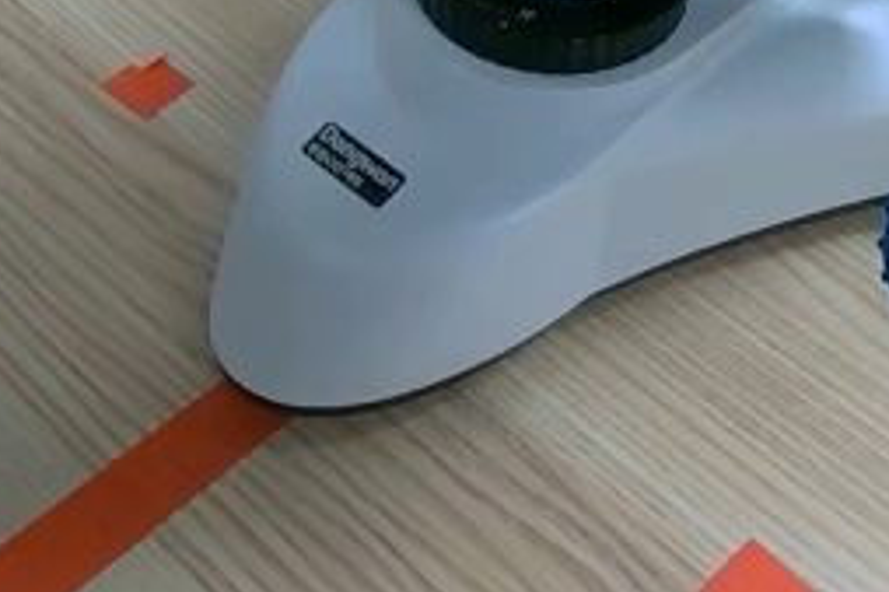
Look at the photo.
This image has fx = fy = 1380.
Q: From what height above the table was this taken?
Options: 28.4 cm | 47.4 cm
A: 28.4 cm
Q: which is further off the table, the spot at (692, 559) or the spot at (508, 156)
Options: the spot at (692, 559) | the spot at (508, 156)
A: the spot at (508, 156)
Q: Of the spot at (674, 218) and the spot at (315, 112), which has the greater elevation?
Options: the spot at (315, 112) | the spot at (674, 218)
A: the spot at (315, 112)
